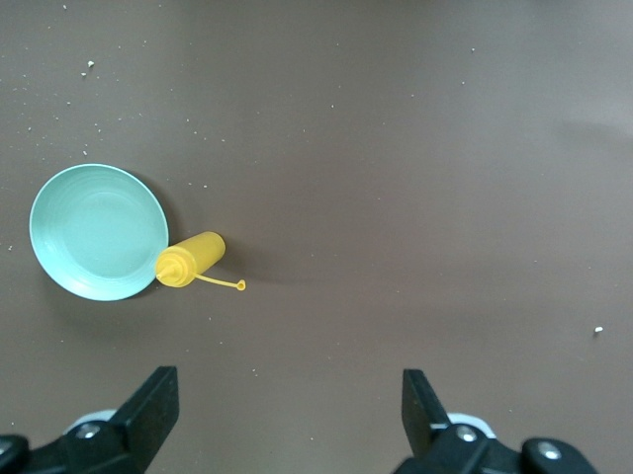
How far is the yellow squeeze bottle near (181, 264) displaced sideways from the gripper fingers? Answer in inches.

5.4 inches to the left.

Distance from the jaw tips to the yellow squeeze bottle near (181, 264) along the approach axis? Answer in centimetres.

Roughly 26.0 centimetres.

